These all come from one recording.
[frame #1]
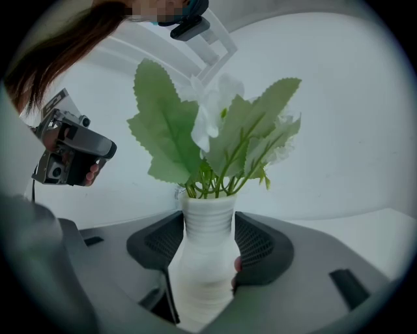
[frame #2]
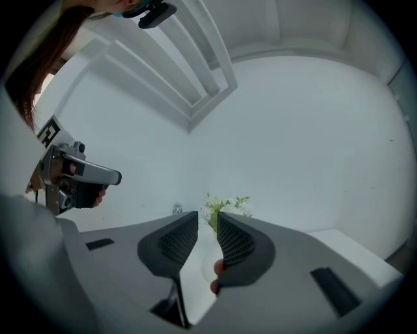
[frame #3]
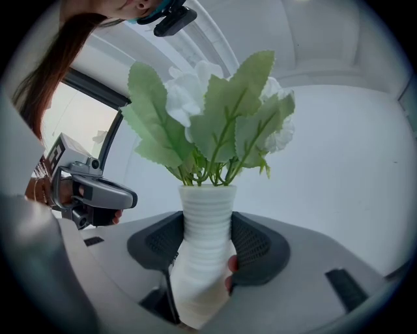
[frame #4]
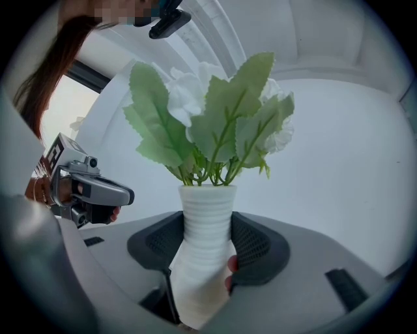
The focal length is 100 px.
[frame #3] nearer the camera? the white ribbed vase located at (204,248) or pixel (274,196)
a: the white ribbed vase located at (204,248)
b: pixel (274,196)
a
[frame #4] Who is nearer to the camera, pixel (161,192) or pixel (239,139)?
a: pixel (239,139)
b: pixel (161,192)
a
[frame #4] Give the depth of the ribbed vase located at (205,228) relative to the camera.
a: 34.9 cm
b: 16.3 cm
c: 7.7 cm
c
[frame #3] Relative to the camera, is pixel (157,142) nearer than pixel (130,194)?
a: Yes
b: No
a
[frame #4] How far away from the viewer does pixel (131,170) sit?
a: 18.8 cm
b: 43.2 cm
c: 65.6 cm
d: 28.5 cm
b
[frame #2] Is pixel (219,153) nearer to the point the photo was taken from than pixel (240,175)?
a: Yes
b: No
b
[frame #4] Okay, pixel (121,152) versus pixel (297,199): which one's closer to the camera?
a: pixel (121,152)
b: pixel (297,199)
b
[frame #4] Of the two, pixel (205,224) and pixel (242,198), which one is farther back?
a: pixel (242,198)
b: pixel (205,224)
a
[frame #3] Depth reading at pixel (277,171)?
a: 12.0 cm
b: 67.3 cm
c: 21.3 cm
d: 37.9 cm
d
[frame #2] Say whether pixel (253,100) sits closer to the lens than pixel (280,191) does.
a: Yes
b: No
b
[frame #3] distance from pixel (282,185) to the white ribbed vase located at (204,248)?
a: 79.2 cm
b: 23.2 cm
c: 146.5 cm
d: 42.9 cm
d
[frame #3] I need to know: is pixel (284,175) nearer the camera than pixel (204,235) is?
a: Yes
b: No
b
